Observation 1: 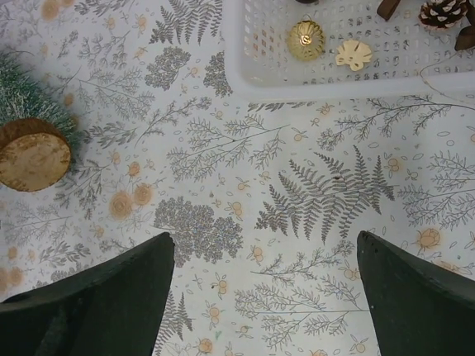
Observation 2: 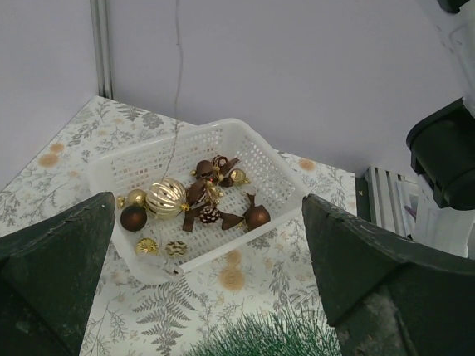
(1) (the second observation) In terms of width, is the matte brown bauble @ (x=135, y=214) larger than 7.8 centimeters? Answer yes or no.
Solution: no
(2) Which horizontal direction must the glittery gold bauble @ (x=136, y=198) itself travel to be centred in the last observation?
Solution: right
